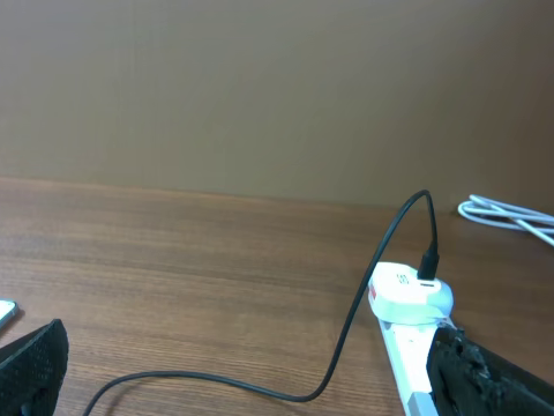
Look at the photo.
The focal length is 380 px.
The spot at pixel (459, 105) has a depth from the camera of 58.3 cm.
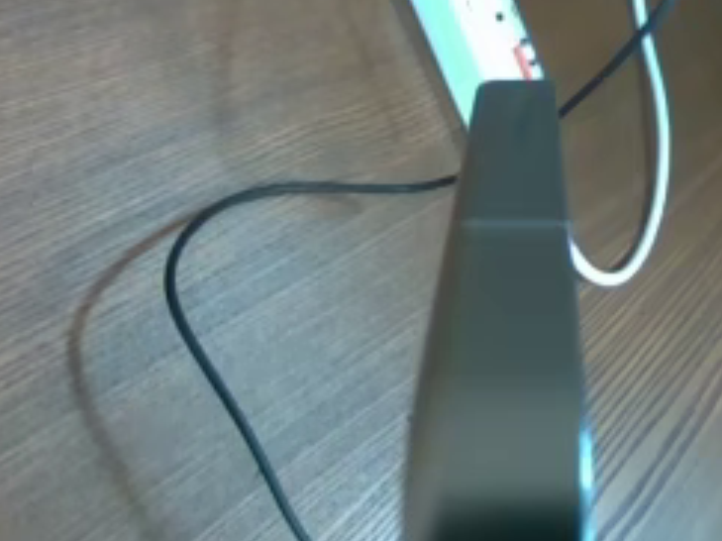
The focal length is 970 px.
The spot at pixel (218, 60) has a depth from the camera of 42.8 cm.
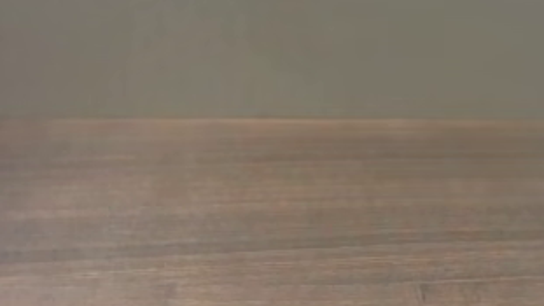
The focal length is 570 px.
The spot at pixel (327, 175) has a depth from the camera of 51.4 cm.
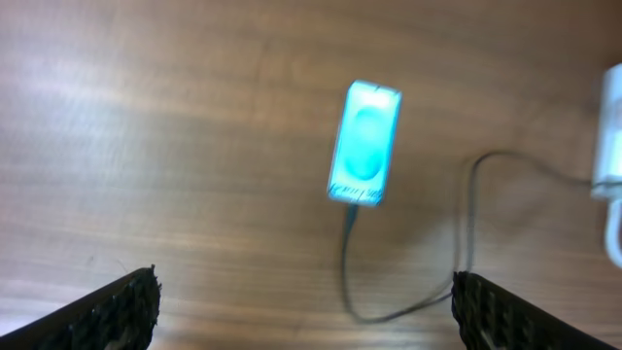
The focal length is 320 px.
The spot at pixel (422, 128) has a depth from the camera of 42.2 cm.
